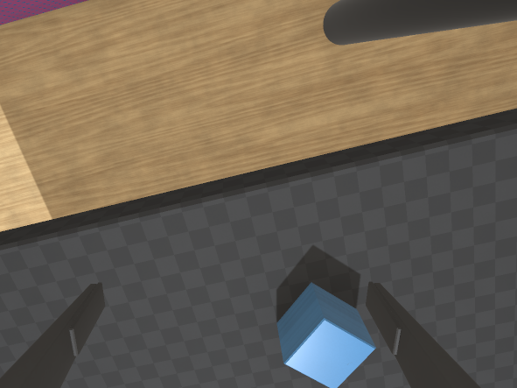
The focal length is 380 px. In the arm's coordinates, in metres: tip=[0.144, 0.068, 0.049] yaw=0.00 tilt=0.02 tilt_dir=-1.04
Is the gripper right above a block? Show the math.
Block: at (324, 337)
Going straight down, the gripper lands at: (234, 224)
Error right in the picture ≈ 0.043 m
Error up in the picture ≈ -0.046 m
Picture right, in the arm's axes = (cos(yaw), sin(yaw)) = (cos(0.00), sin(0.00)) = (1.000, 0.000)
Picture up, in the arm's axes = (-sin(yaw), cos(yaw)) = (0.000, 1.000)
Move = error right × picture right + error up × picture up = 0.043 × (1.000, 0.000) + (-0.046) × (0.000, 1.000) = (0.043, -0.046) m
Target = tip + move = (0.144, 0.068) + (0.043, -0.046) = (0.187, 0.022) m
Length of the move = √(0.043² + (-0.046)²) = 0.063 m
Lined up (within 0.02 m)? 0.063 ≥ 0.02, so no
